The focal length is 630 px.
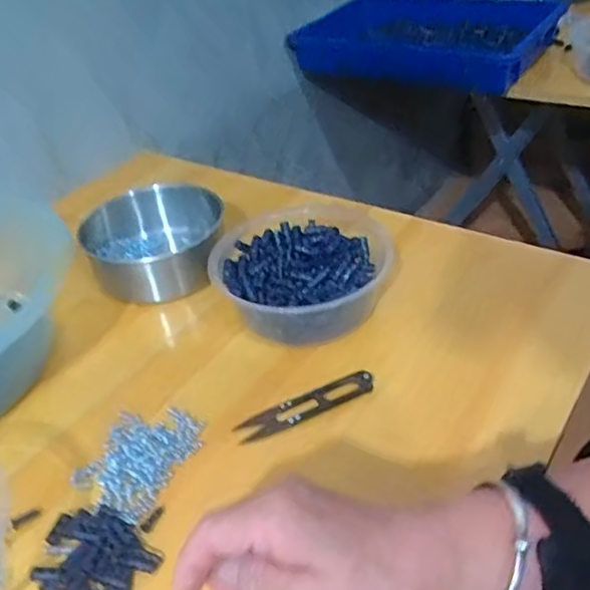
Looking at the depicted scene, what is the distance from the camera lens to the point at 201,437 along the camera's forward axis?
0.420m

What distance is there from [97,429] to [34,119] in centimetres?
36.2

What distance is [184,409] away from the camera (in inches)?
17.31

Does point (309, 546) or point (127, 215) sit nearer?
point (309, 546)

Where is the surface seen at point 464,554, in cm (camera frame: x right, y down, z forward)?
(7.0, 10.8, 26.1)

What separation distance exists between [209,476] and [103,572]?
81mm

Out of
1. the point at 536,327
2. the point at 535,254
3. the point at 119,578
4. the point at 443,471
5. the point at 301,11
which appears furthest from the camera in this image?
the point at 301,11

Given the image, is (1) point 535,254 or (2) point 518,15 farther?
(2) point 518,15

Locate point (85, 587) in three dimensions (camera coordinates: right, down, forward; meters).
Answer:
(-0.114, 0.160, 0.343)

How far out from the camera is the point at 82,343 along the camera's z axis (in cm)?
50.6

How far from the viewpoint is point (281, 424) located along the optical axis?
0.421m

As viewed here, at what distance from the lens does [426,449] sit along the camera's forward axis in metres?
0.394

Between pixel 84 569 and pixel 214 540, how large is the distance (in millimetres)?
124

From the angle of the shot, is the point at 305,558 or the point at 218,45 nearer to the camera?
the point at 305,558

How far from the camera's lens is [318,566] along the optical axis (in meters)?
0.249

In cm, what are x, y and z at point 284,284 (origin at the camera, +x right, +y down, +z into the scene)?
(-0.8, -0.8, 49.0)

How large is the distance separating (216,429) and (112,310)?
16.6 centimetres

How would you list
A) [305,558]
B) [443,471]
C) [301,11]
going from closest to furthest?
[305,558] → [443,471] → [301,11]

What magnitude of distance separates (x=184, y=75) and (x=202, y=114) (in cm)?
6.3

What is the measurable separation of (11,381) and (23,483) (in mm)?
102

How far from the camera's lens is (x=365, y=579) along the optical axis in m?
0.249

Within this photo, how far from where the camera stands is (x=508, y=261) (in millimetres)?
534

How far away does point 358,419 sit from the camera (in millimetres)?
416
